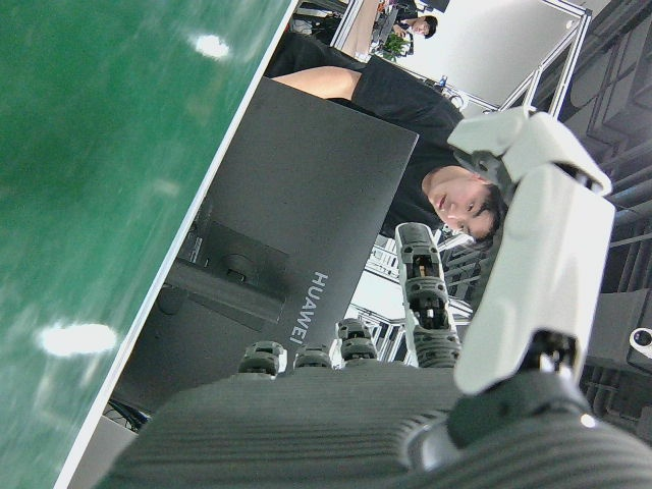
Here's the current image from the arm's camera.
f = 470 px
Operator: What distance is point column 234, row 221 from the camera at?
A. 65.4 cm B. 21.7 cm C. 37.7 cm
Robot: A.
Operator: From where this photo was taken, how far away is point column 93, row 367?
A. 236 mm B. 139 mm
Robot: A.
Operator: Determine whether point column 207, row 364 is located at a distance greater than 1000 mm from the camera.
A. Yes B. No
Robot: B.
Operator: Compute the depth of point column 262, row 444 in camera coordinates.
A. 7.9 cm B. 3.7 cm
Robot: A.
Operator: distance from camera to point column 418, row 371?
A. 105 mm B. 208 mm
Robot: A.
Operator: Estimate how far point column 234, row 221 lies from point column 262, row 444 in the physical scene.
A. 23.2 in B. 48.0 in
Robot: A.
